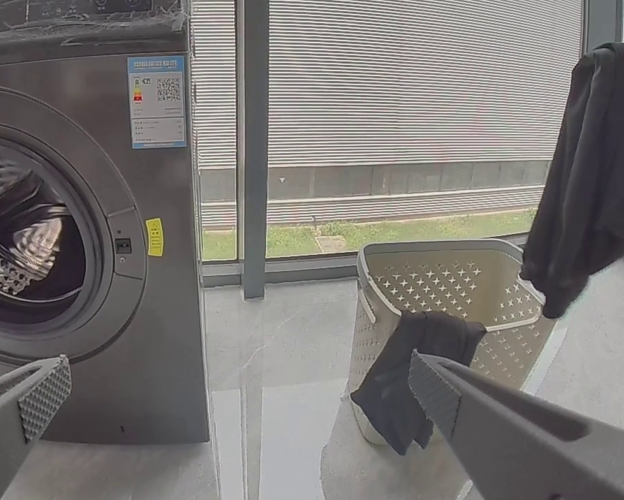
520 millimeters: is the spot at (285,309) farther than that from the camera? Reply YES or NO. YES.
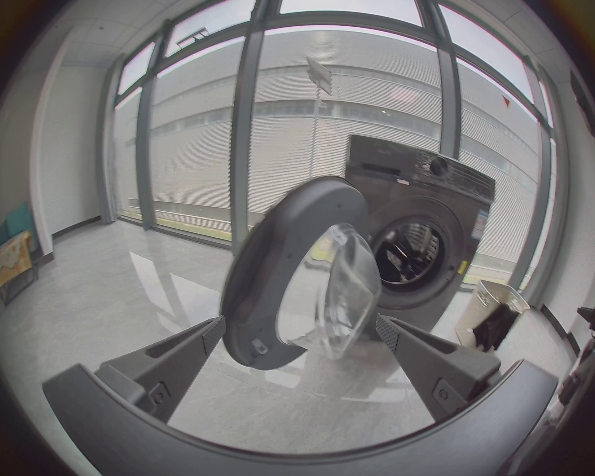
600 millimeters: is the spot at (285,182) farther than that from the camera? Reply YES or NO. YES.
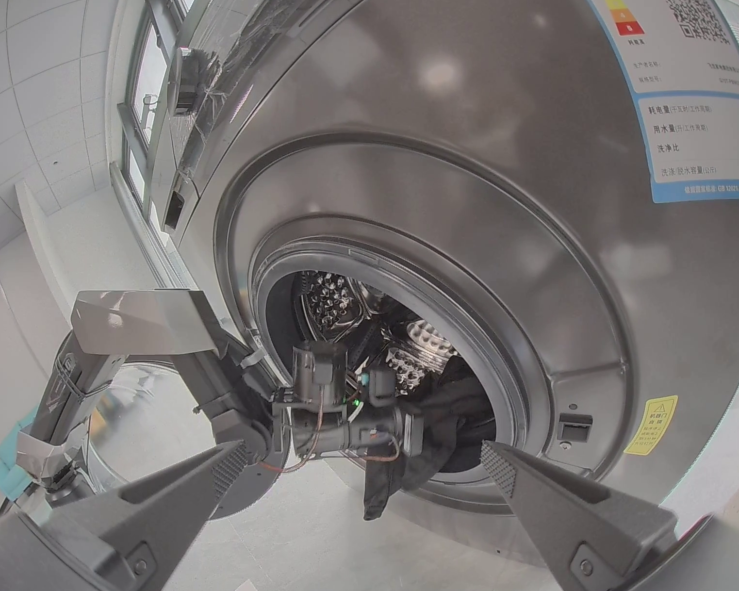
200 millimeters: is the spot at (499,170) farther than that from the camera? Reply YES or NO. NO.
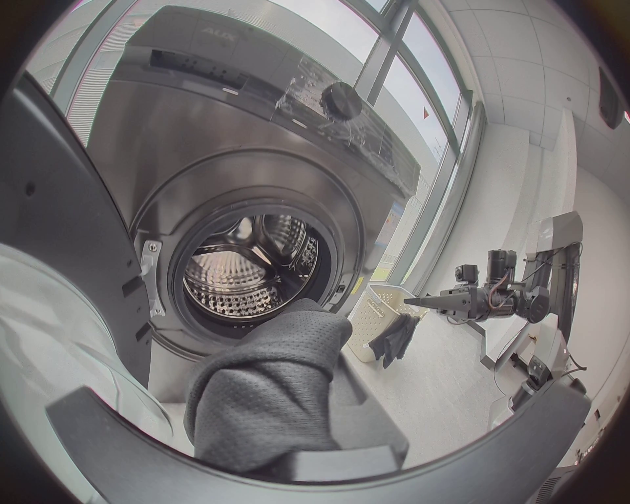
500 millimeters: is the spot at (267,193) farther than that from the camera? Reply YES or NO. NO.
